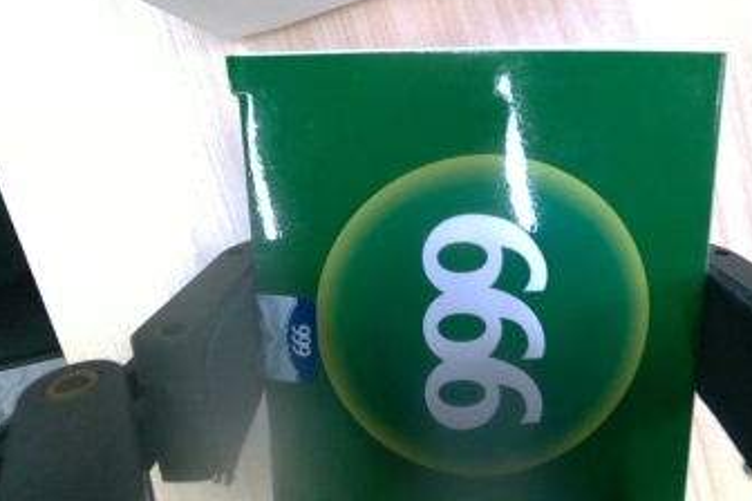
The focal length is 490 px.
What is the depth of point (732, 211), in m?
0.17
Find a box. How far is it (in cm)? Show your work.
Position in the image: (482, 188)
Edges: (258, 275), (703, 275)
Apparent span = 703 - 258 = 445 px
Real span ≈ 7.2 cm
Depth = focal length * real span / apparent span = 490 * 7.2 / 445 = 7.9 cm
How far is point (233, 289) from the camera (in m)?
0.08
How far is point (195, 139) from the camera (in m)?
0.18
